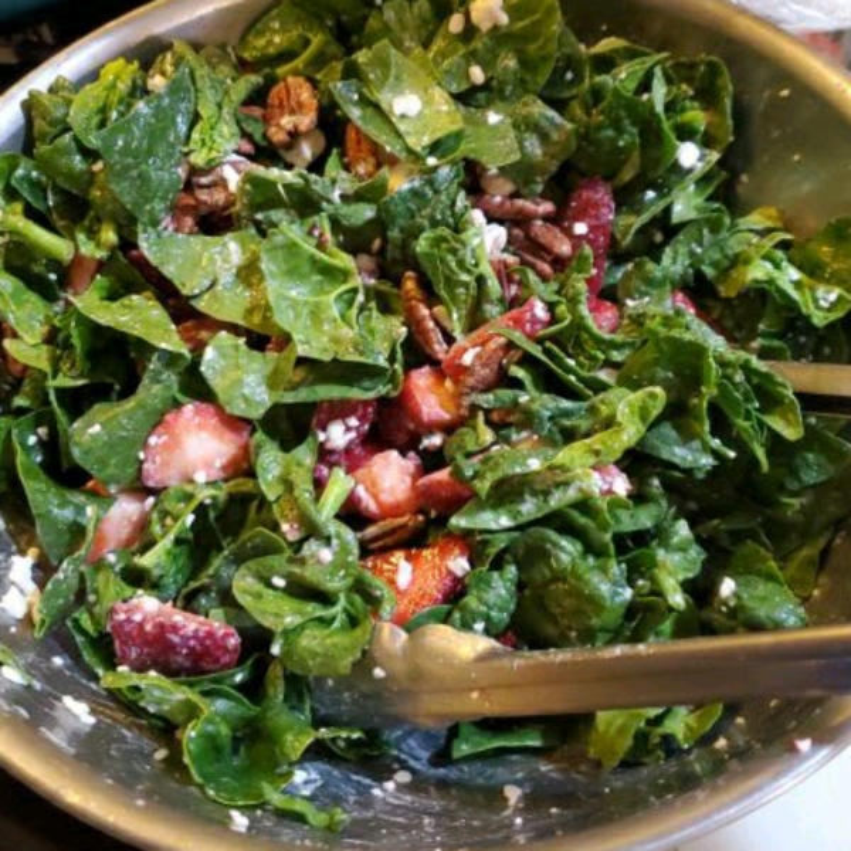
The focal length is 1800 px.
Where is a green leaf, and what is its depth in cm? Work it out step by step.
Pixel: (149, 151)
Edge pixels: (131, 212), (180, 68)
Span in the image = √((180 - 131)² + (212 - 68)²) = 152 px
Actual span ≈ 4.1 cm
Distance = focal length × actual span / span in the image = 1800 × 4.1 / 152 = 48.6 cm
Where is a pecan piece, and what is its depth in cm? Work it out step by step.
Pixel: (421, 318)
Edge pixels: (404, 274), (438, 359)
Span in the image = √((438 - 404)² + (359 - 274)²) = 92 px
Actual span ≈ 2.5 cm
Distance = focal length × actual span / span in the image = 1800 × 2.5 / 92 = 48.9 cm
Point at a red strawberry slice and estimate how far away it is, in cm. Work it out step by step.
Pixel: (170, 638)
Edge pixels: (109, 626), (238, 654)
Span in the image = √((238 - 109)² + (654 - 626)²) = 132 px
Actual span ≈ 3.2 cm
Distance = focal length × actual span / span in the image = 1800 × 3.2 / 132 = 43.6 cm
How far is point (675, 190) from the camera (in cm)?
50.6
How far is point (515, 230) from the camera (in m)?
0.51
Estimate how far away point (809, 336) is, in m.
0.50
